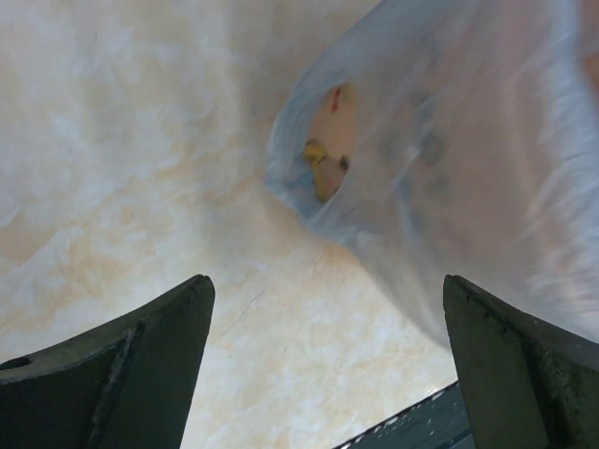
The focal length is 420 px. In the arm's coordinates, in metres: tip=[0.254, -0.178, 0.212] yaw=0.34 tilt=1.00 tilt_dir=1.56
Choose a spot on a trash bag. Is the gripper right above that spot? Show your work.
Trash bag: at (548, 209)
Where the gripper would land: (207, 266)
Offset right in the image ≈ 0.052 m
Offset up in the image ≈ 0.025 m
Image right, in the arm's axes = (cos(yaw), sin(yaw)) = (cos(0.34), sin(0.34)) = (0.943, 0.333)
Image up, in the arm's axes = (-sin(yaw), cos(yaw)) = (-0.333, 0.943)
Move = offset right * image right + offset up * image up = 0.052 * (0.943, 0.333) + 0.025 * (-0.333, 0.943) = (0.041, 0.041) m
Goal = tip + move = (0.254, -0.178) + (0.041, 0.041) = (0.295, -0.137) m
Distance to move = sqrt(0.041^2 + 0.041^2) = 0.058 m
Lined up (within 0.02 m)? 0.058 >= 0.02, so no
